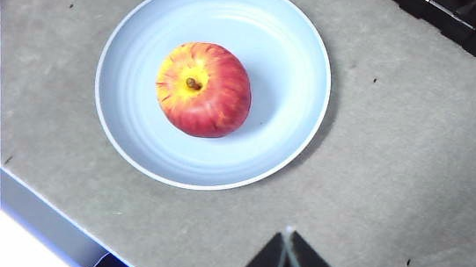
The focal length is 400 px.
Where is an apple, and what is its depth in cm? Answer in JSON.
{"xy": [202, 81], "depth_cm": 29.0}
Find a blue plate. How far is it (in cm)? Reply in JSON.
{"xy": [241, 17], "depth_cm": 38.4}
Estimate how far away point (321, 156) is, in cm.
34.9
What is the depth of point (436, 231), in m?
0.33
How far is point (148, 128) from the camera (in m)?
0.35
